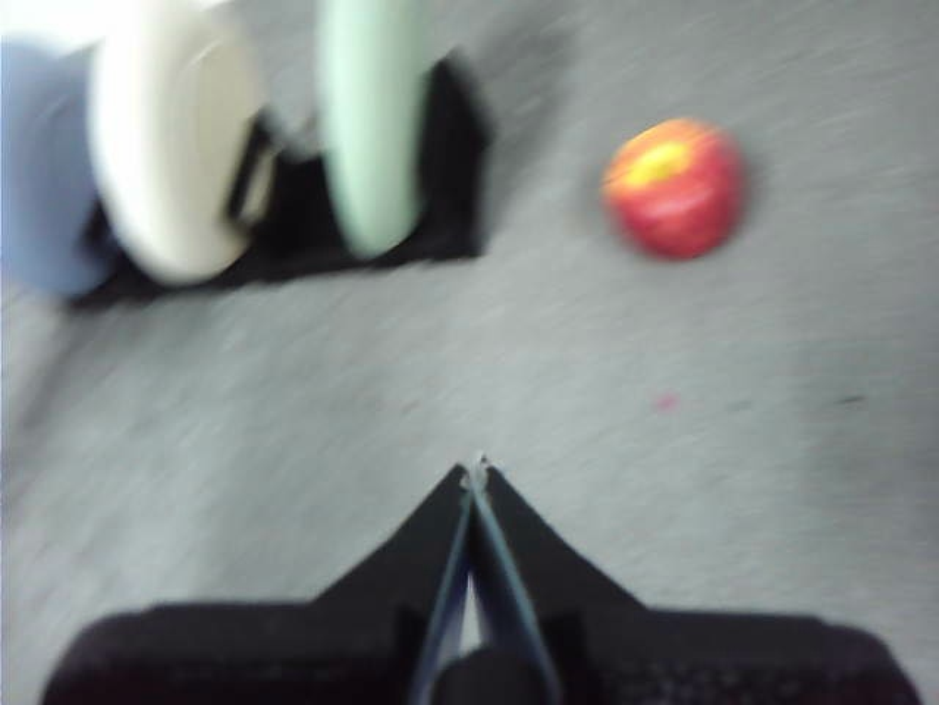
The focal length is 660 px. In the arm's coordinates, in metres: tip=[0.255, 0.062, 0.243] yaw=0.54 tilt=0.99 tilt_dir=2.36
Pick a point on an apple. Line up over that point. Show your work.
Apple: at (674, 187)
Spot straight below the gripper: (642, 653)
Error right in the picture ≈ 0.054 m
Error up in the picture ≈ 0.216 m
Picture right, in the arm's axes = (cos(yaw), sin(yaw)) = (cos(0.54), sin(0.54)) = (0.858, 0.514)
Picture up, in the arm's axes = (-sin(yaw), cos(yaw)) = (-0.514, 0.858)
Move = error right * picture right + error up * picture up = 0.054 * (0.858, 0.514) + 0.216 * (-0.514, 0.858) = (-0.065, 0.213) m
New position = tip + move = (0.255, 0.062) + (-0.065, 0.213) = (0.190, 0.275) m
Distance to move = sqrt((-0.065)^2 + 0.213^2) = 0.223 m
Already lined up (within 0.02 m)? 0.223 >= 0.02, so no
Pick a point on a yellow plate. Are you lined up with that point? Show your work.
Yellow plate: at (167, 146)
Spot straight below the gripper: (642, 653)
Error right in the picture ≈ -0.221 m
Error up in the picture ≈ 0.261 m
Picture right, in the arm's axes = (cos(yaw), sin(yaw)) = (cos(0.54), sin(0.54)) = (0.858, 0.514)
Picture up, in the arm's axes = (-sin(yaw), cos(yaw)) = (-0.514, 0.858)
Move = error right * picture right + error up * picture up = -0.221 * (0.858, 0.514) + 0.261 * (-0.514, 0.858) = (-0.324, 0.110) m
New position = tip + move = (0.255, 0.062) + (-0.324, 0.110) = (-0.069, 0.172) m
Distance to move = sqrt((-0.324)^2 + 0.110^2) = 0.342 m
Lined up (within 0.02 m)? 0.342 >= 0.02, so no
